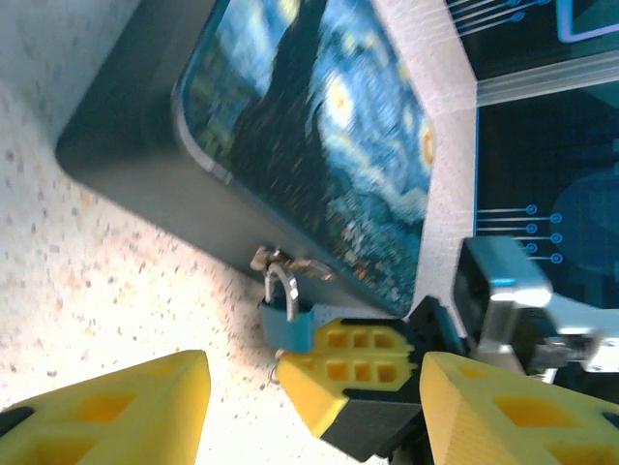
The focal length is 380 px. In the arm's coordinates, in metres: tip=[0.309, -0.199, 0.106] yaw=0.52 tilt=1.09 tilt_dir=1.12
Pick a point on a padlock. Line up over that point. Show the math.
Padlock: pixel (286, 317)
Where the gripper would land: (106, 326)
Gap right in the picture ≈ 0.056 m
Gap up in the picture ≈ 0.000 m
Picture right, in the arm's axes = (cos(yaw), sin(yaw)) = (cos(0.52), sin(0.52)) = (0.868, 0.497)
Picture up, in the arm's axes = (-sin(yaw), cos(yaw)) = (-0.497, 0.868)
Move = gap right × picture right + gap up × picture up = 0.056 × (0.868, 0.497) + 0.000 × (-0.497, 0.868) = (0.049, 0.028) m
Target = tip + move = (0.309, -0.199) + (0.049, 0.028) = (0.358, -0.171) m
Length of the move = √(0.049² + 0.028²) = 0.056 m
Already lined up (within 0.02 m)? 0.056 ≥ 0.02, so no
